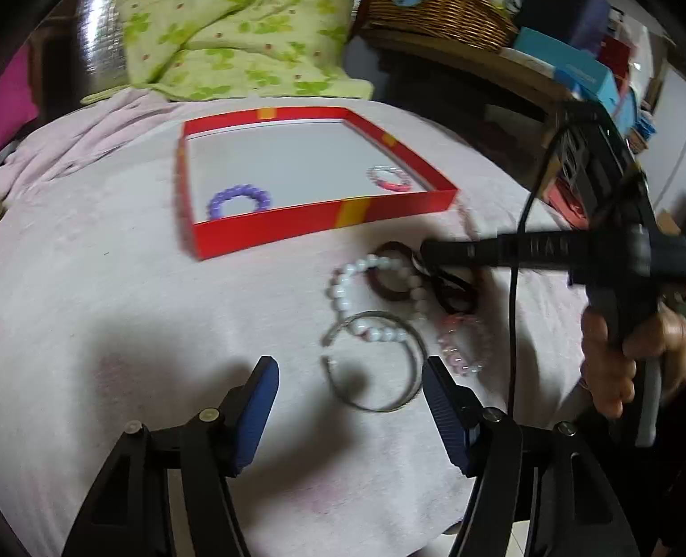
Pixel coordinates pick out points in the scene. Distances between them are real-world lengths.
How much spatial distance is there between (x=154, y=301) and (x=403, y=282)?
0.182 m

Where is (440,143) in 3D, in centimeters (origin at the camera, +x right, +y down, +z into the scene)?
(19.6, -27.7, 48.5)

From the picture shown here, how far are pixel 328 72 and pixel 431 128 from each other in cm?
43.0

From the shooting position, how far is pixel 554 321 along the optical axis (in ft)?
0.741

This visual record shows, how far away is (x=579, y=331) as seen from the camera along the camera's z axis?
0.752 feet

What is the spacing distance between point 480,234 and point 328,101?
50.8 centimetres

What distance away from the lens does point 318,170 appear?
283mm

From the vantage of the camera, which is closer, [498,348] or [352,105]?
[498,348]

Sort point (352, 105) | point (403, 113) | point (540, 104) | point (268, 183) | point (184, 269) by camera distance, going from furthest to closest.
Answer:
point (403, 113), point (352, 105), point (540, 104), point (268, 183), point (184, 269)

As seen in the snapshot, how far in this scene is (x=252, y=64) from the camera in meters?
0.570

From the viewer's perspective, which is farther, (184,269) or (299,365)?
(184,269)

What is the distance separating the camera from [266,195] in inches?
8.92

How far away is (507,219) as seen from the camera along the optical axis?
328mm

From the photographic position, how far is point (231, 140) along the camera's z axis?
30.8cm

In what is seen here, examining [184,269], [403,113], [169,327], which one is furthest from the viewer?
[403,113]

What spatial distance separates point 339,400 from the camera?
5.62 inches

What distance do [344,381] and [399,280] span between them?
89 mm

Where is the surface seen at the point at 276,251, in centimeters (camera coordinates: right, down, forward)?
(-5.0, -2.1, 20.2)

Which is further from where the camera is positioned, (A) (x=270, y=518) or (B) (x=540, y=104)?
(B) (x=540, y=104)

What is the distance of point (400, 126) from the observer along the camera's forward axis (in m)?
0.499

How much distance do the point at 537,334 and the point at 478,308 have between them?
0.077 m

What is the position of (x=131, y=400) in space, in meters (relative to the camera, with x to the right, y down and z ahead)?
(-0.123, 0.068, 0.111)

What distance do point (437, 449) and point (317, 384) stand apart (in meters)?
0.084
